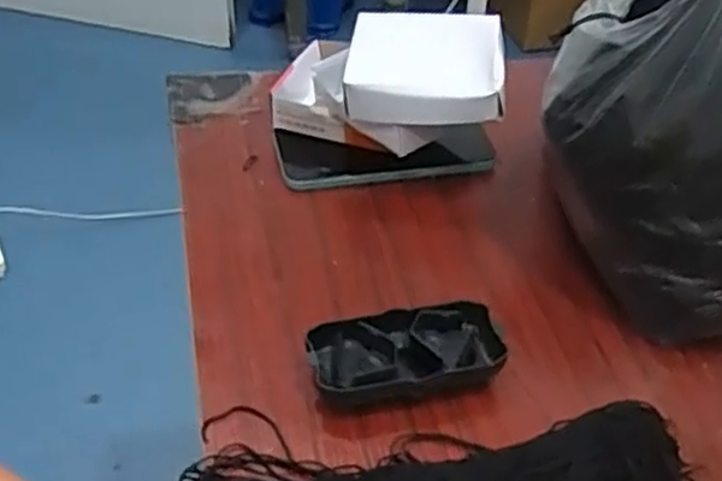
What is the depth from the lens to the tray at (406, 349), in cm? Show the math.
Edges: (312, 375), (501, 338)
Actual size parallel to the image plane ~ 11.1 cm
Size in the image = sqrt((501 - 312)**2 + (375 - 338)**2) = 193 px
Focal length ~ 820 px
Distance from the camera = focal length * actual size / size in the image = 820 * 11.1 / 193 = 47.2 cm
